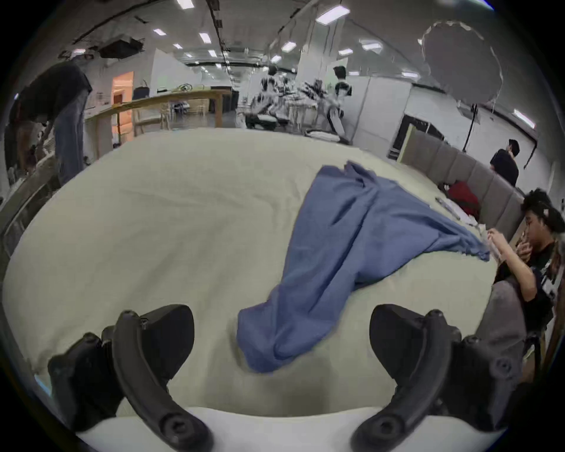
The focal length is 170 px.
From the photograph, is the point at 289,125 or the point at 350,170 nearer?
the point at 350,170

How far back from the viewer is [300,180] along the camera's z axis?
353 mm

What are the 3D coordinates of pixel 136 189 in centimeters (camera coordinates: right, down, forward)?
(-27.9, -7.0, 23.4)

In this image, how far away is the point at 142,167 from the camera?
0.309 meters

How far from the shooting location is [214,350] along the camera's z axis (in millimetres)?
97

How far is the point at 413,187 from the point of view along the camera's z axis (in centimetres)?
58.1

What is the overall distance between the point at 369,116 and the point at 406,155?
2184 mm

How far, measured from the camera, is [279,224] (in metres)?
0.223

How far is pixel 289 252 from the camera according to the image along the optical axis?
0.604ft

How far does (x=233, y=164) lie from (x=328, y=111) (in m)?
2.582

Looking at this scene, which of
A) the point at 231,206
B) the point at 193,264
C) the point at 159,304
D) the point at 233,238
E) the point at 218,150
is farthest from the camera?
the point at 218,150

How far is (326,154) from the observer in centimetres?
61.4

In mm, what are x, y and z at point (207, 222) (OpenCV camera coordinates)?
(-97, -6, 203)

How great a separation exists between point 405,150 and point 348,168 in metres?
1.155

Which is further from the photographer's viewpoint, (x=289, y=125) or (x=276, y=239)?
(x=289, y=125)

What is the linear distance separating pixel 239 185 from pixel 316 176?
0.617 feet

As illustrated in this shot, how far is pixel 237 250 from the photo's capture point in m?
0.176

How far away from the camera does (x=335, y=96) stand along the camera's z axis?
1.908 m

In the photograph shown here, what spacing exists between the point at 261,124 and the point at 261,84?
0.950 meters

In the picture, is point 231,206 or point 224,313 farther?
point 231,206

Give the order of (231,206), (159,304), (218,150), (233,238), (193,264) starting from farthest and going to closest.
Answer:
(218,150) → (231,206) → (233,238) → (193,264) → (159,304)

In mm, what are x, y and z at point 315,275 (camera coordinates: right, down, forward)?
(33, 50, 163)

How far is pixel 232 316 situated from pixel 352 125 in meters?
3.965
